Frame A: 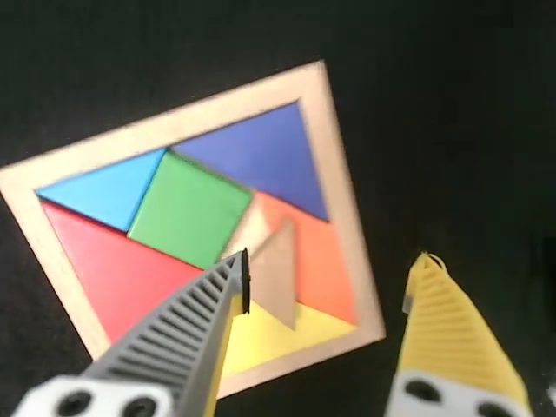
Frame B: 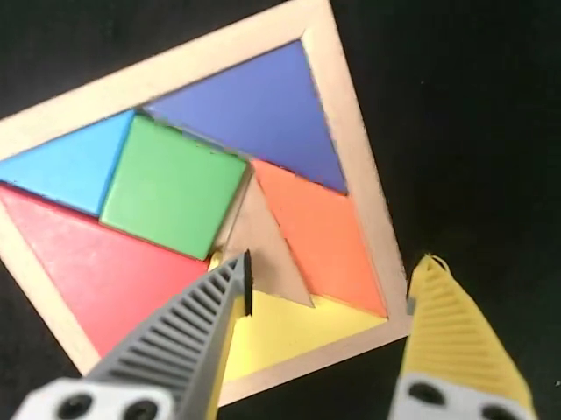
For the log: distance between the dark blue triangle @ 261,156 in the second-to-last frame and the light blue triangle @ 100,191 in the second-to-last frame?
approx. 6.2 cm

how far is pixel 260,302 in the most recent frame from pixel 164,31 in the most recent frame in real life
approx. 9.5 cm

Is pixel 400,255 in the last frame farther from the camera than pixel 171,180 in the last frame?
yes

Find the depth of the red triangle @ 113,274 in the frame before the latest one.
approx. 15.5 cm

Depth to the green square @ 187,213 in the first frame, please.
approx. 15.4 cm

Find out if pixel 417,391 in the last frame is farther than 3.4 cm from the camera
yes

